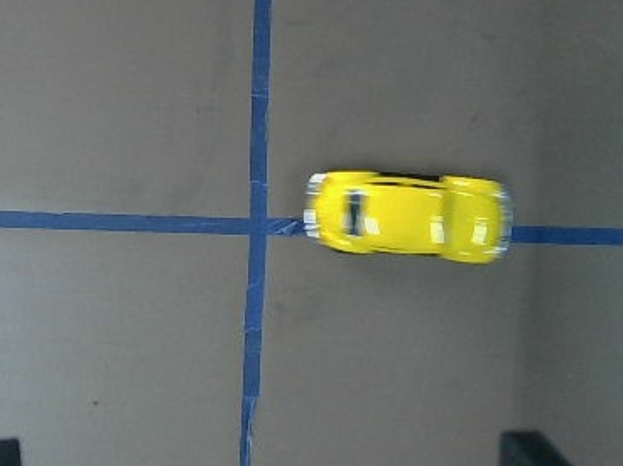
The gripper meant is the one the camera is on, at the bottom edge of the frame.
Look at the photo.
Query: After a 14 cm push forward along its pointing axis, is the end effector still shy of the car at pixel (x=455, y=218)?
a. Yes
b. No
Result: a. Yes
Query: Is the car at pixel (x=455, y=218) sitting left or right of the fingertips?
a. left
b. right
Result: b. right
